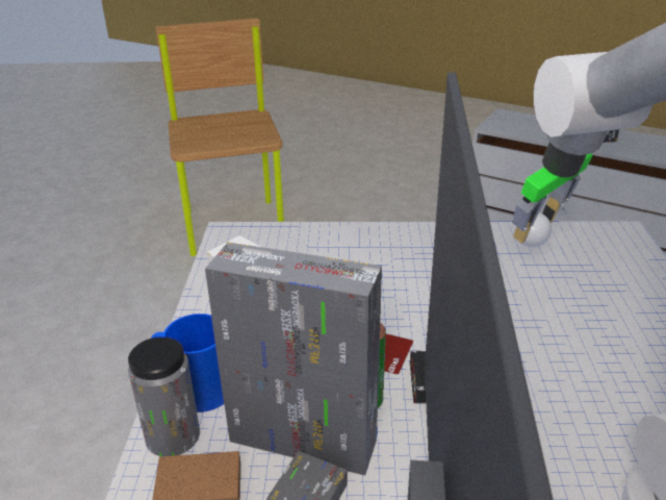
Tell me the distance from the viewpoint to the jar located at (x=163, y=396).
Answer: Roughly 798 mm.
What is the distance between the camera and the box located at (x=298, y=351)?
Answer: Roughly 755 mm.
Is it the point at (x=195, y=286) or the point at (x=423, y=438) that's closer to the camera?
Answer: The point at (x=423, y=438).
Of the two, the point at (x=557, y=125) and the point at (x=514, y=365), which is closest to the camera?
Answer: The point at (x=514, y=365).
The point at (x=293, y=468) — depth?
Answer: Roughly 810 mm.
Range to the point at (x=346, y=384)?
Answer: Roughly 759 mm.
Measure how far the jar located at (x=163, y=396) and the point at (x=665, y=436) are from each other.
Answer: Roughly 569 mm.
how far away is the point at (x=665, y=436) from the camera in this shot
Answer: Roughly 704 mm.
